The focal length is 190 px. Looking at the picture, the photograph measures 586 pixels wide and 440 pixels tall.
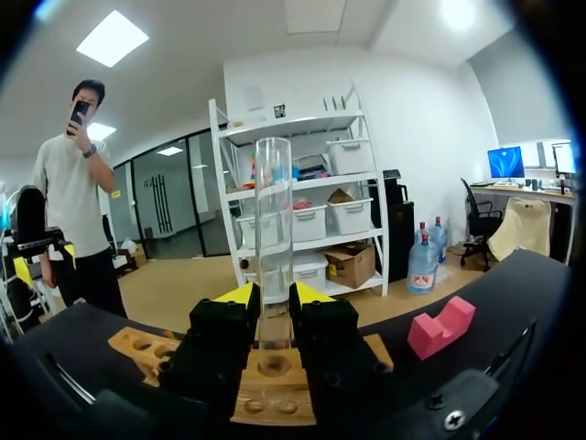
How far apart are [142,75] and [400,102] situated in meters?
3.183

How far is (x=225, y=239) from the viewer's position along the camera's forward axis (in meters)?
3.309

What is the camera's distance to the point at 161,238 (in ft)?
11.080

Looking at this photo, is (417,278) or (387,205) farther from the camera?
(387,205)

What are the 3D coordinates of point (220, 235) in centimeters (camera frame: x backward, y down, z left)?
(-331.1, 38.4, 106.8)

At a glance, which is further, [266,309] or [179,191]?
[179,191]

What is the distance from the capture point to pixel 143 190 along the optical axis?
330.6 centimetres

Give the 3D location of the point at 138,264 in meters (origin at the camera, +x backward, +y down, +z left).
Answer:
(-2.921, 0.988, 2.746)

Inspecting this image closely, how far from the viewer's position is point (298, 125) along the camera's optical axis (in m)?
1.384

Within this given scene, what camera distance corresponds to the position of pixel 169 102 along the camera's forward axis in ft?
7.810

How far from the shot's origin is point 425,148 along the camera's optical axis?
1.601 meters

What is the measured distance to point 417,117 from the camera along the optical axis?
61.18 inches

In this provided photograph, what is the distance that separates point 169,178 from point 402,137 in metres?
3.754

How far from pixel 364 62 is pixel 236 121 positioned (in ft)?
5.356

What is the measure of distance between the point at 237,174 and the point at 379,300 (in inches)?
65.31

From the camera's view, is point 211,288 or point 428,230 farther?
point 211,288

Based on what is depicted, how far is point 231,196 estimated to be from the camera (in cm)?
132.1

